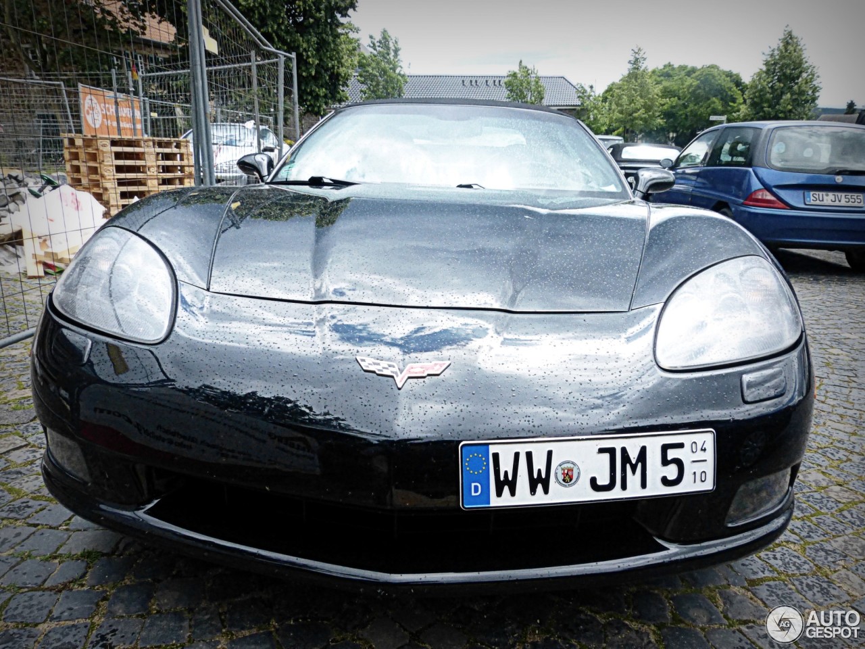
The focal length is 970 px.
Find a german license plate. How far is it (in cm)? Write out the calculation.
Location: (586, 468)
Edges: (459, 475), (713, 460)
Size in pixels = √((713 - 459)² + (475 - 460)²) = 254 px
Physical size ≈ 49.9 cm
Depth = focal length × physical size / size in pixels = 970 × 49.9 / 254 = 190.6 cm
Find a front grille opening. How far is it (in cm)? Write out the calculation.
Location: (407, 531)
Edges: (147, 513), (663, 547)
Size in pixels = √((663 - 147)² + (547 - 513)²) = 517 px
Physical size ≈ 105.7 cm
Depth = focal length × physical size / size in pixels = 970 × 105.7 / 517 = 198.3 cm
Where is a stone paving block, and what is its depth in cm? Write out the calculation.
Location: (91, 541)
Edges: (61, 547), (119, 537)
Size in pixels = √((119 - 61)² + (547 - 537)²) = 59 px
Physical size ≈ 15.4 cm
Depth = focal length × physical size / size in pixels = 970 × 15.4 / 59 = 253.2 cm
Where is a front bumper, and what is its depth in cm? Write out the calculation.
Location: (389, 442)
Edges: (44, 424), (795, 466)
Size in pixels = √((795 - 44)² + (466 - 424)²) = 752 px
Physical size ≈ 152.9 cm
Depth = focal length × physical size / size in pixels = 970 × 152.9 / 752 = 197.2 cm
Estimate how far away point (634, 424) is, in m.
1.93
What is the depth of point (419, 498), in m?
1.89
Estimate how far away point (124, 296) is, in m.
2.19
